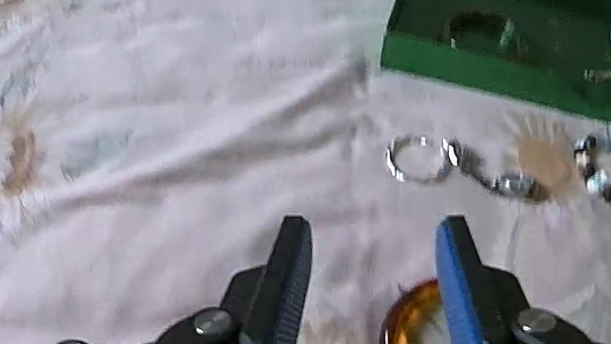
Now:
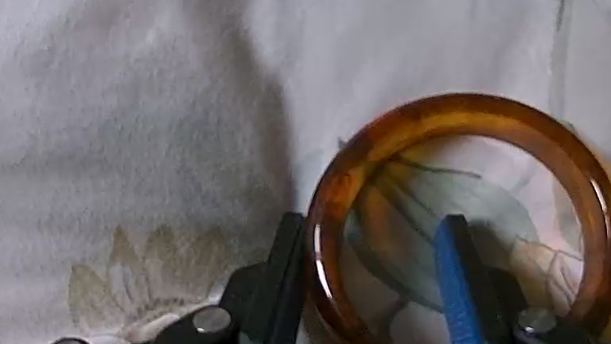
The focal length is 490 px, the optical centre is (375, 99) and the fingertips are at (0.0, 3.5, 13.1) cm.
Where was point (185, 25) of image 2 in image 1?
[326, 232]
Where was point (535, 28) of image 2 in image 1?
[500, 236]
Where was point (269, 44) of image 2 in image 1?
[367, 241]
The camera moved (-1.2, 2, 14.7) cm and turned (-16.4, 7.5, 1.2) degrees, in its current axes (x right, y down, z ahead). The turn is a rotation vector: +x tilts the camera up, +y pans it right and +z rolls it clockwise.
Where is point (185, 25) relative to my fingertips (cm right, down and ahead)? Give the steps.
In image 1: (326, 232)
Lens distortion: too large to triangulate
Depth ≈ 11.4 cm
Right of the camera ≈ -4.7 cm
Down from the camera ≈ -1.8 cm
From the fingertips = (right, down, depth) - fingertips = (-4.7, -1.8, 11.4) - (0.0, 3.5, 13.1) = (-4.7, -5.3, -1.7) cm
Between the fingers? no
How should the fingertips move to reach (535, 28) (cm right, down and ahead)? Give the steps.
In image 1: (500, 236)
Lens distortion: small
Without the rotation = (500, 236) rotated by (16.4, -7.5, -1.2) degrees = (431, 89)
Parallax in x = 431 - 535 = -104 px
Pixels from centre = 431 - 375 = 56 px
Depth = (focal length × move right - pixels from centre × move ahead) / parallax = (490 × (-1.2) - 56 × 14.7) / (-104) = (-588 - 823.2) / (-104) = -1411.2 / (-104) = 13.6 cm
Right of the camera ≈ 4.7 cm
Down from the camera ≈ -2.1 cm
From the fingertips = (right, down, depth) - fingertips = (4.7, -2.1, 13.6) - (0.0, 3.5, 13.1) = (4.7, -5.6, 0.5) cm
Between the fingers? no
